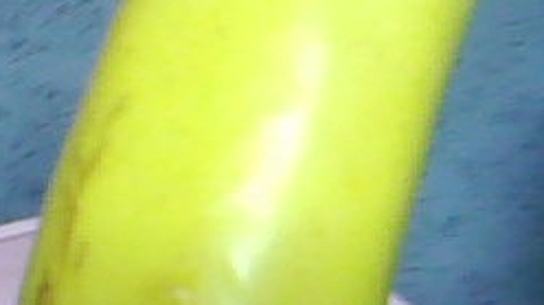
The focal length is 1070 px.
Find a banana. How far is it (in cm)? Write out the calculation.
Pixel: (233, 191)
Edge pixels: (45, 207), (392, 270)
Apparent size = √((392 - 45)² + (270 - 207)²) = 353 px
Actual size ≈ 3.6 cm
Distance = focal length × actual size / apparent size = 1070 × 3.6 / 353 = 10.9 cm
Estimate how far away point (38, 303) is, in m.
0.11
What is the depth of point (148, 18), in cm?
11.1
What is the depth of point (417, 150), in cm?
11.3
